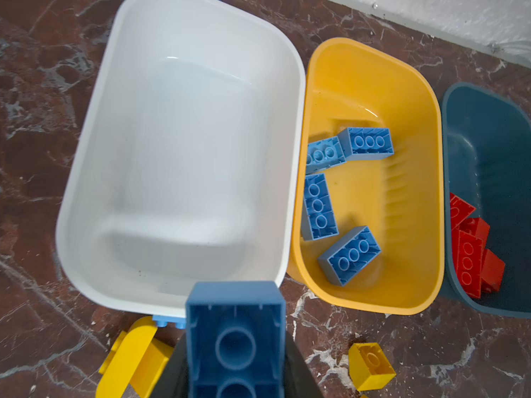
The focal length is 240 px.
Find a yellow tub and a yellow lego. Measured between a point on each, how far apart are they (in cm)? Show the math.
Yellow tub: at (364, 89), depth ≈ 29.0 cm
Yellow lego: at (371, 371), depth ≈ 24.0 cm
Difference across the image ≈ 29.1 cm
Depth difference = 29.0 - 24.0 = 5.0 cm
Total distance = √(difference across the image² + depth difference²) = √(29.1² + 5.0²) = 29.5 cm
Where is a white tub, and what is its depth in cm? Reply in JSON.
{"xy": [175, 214], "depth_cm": 23.4}
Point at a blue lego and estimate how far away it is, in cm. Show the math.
Location: (234, 312)
Opposite edges: (187, 354), (284, 352)
Size in the image = √((284 - 187)² + (354 - 352)²) = 97 px
Physical size ≈ 3.0 cm
Depth = focal length · physical size / size in the image = 240 · 3.0 / 97 = 7.4 cm
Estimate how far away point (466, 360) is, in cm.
30.5
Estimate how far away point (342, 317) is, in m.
0.268
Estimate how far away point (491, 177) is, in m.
0.337
